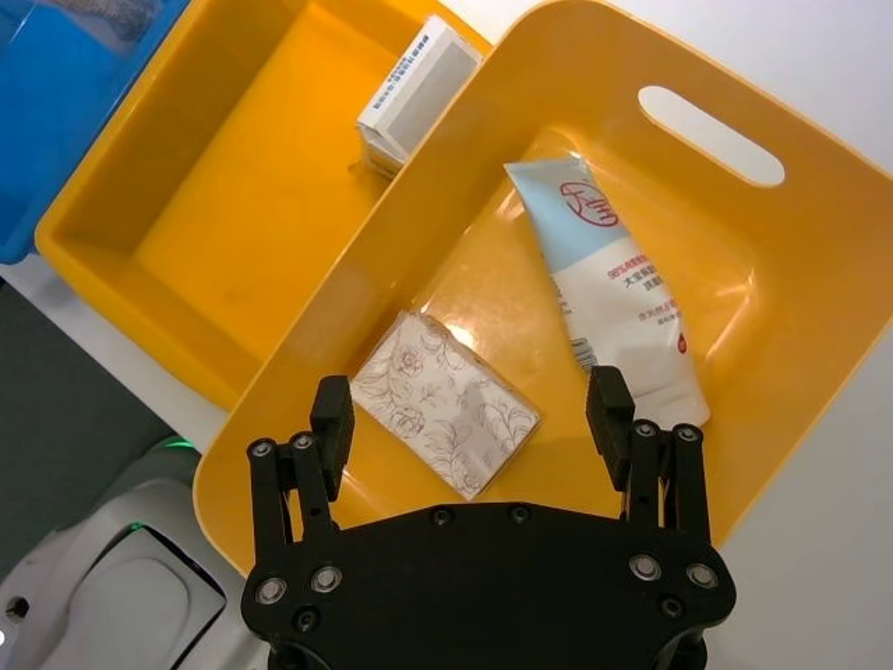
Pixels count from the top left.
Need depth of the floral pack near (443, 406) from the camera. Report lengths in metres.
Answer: 0.316 m
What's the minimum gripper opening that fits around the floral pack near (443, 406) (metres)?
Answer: 0.065 m
